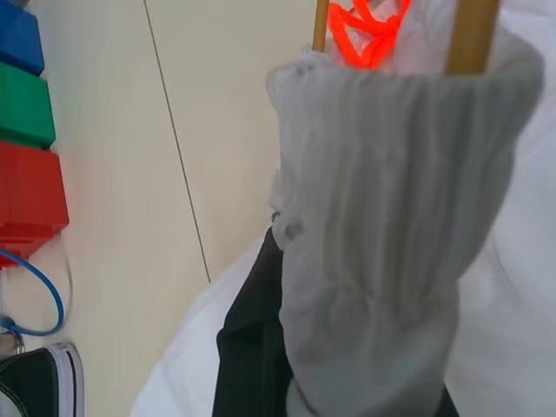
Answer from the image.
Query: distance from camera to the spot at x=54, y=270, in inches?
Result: 16.4 in
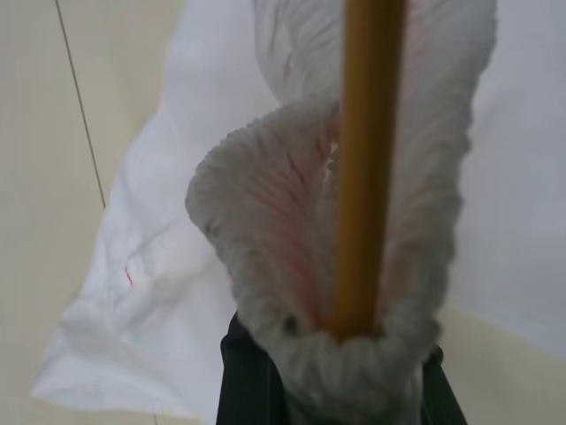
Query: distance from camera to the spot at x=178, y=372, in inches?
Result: 7.6 in
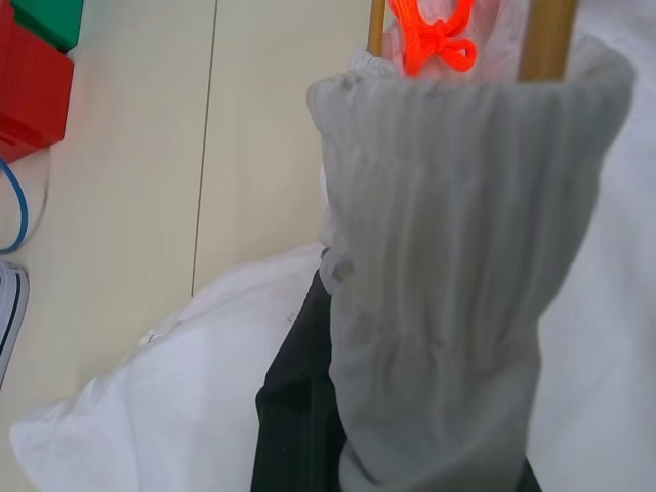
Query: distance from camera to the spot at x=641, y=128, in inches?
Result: 6.2 in
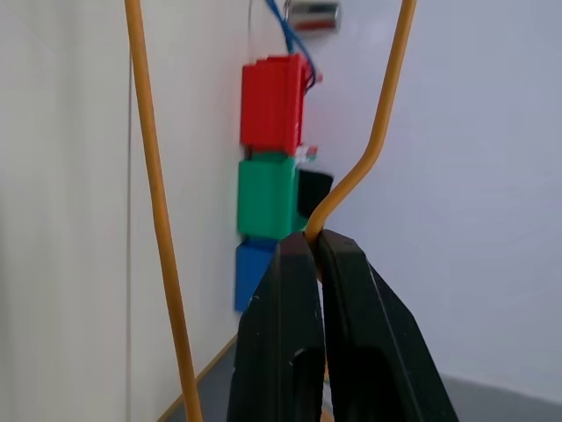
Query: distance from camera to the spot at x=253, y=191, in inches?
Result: 19.3 in
